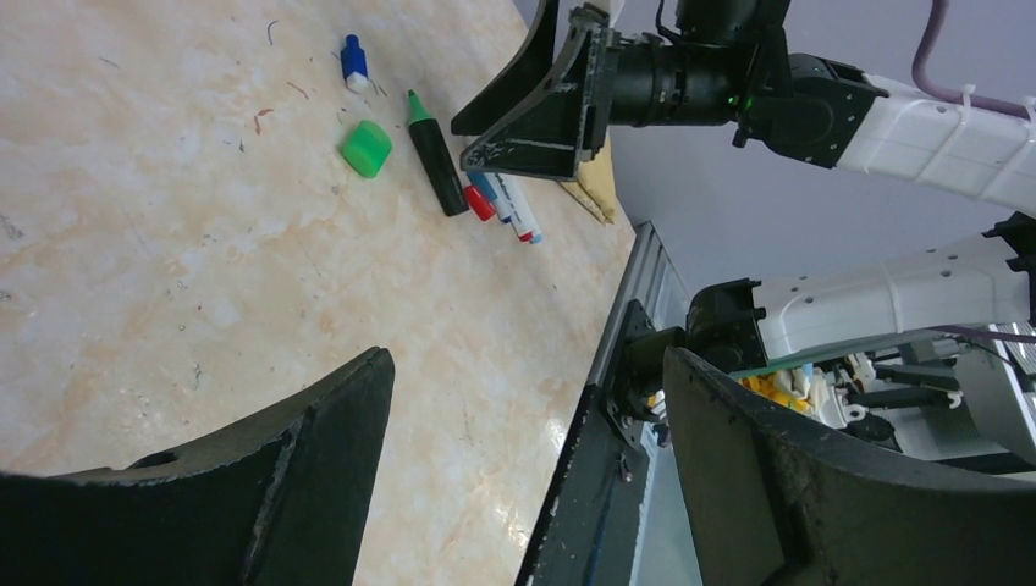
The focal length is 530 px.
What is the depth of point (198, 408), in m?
0.219
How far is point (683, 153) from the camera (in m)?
0.760
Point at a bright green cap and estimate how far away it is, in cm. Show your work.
Pixel: (368, 143)
Edge pixels: (351, 135), (384, 162)
Span in pixels = √((384 − 351)² + (162 − 135)²) = 43 px
Physical span ≈ 2.6 cm
Distance = focal length × physical span ÷ span in pixels = 530 × 2.6 ÷ 43 = 32.0 cm
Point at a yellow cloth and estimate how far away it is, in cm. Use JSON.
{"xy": [591, 188], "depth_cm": 61.6}
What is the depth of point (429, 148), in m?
0.392
